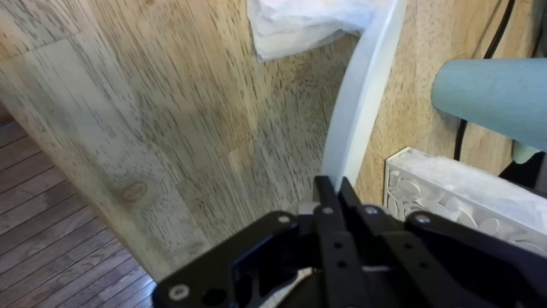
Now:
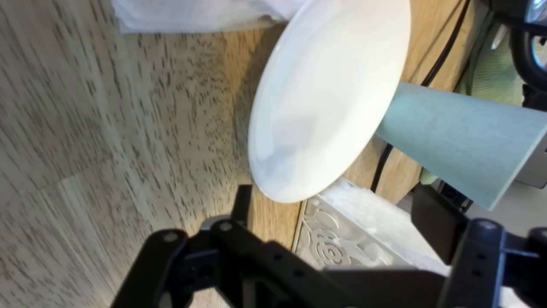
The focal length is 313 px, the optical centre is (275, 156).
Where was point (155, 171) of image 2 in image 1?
[276, 147]
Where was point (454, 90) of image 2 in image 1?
[531, 56]
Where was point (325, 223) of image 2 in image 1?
[407, 190]
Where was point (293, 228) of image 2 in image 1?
[380, 201]
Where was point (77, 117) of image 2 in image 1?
[236, 113]
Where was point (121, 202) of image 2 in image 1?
[258, 169]
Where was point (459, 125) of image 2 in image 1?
[519, 85]
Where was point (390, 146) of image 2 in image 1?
[464, 121]
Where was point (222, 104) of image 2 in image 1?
[314, 97]
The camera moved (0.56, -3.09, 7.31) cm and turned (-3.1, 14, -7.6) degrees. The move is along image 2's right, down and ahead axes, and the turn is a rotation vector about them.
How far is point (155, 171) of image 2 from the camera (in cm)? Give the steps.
Same point in image 1: (276, 147)
Lens distortion: small
Without the rotation = (276, 147) rotated by (3.1, -14, 7.6) degrees = (201, 124)
Shift in y = 124 - 171 = -47 px
Pixels from centre = 124 - 156 = -32 px
Depth = (focal length * move down - pixels from centre * move ahead) / shift = (313 * (-3.09) - (-32) * 7.31) / (-47) = (-967.17 - (-233.92)) / (-47) = -733.25 / (-47) = 15.6 cm
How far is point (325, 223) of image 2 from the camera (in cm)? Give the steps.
Same point in image 1: (407, 190)
Lens distortion: small
Without the rotation = (407, 190) rotated by (3.1, -14, 7.6) degrees = (320, 182)
Shift in y = 182 - 223 = -41 px
Pixels from centre = 182 - 156 = 26 px
Depth = (focal length * move down - pixels from centre * move ahead) / shift = (313 * (-3.09) - 26 * 7.31) / (-41) = (-967.17 - 190.06) / (-41) = -1157.23 / (-41) = 28.2 cm
